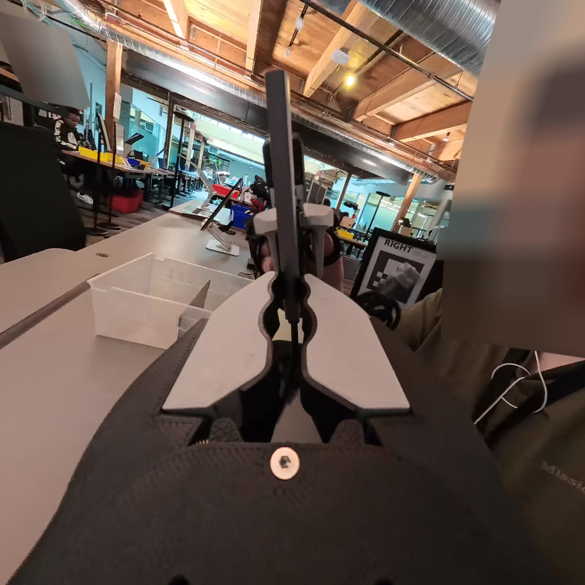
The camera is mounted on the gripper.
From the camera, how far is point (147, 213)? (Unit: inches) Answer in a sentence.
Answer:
The depth of point (147, 213) is 179.9 inches.
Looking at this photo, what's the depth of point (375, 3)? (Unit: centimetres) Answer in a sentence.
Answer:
The depth of point (375, 3) is 192.1 centimetres.
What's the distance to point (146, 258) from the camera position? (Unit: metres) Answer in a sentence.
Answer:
From the lens, point (146, 258) is about 0.547 metres away.
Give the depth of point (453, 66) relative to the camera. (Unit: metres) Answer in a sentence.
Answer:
Seen from the camera, point (453, 66) lies at a depth of 3.073 metres.
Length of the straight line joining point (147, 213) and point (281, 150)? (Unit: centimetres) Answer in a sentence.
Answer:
The actual distance between point (147, 213) and point (281, 150) is close to 539.9 centimetres.
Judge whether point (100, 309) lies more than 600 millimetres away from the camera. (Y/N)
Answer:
N
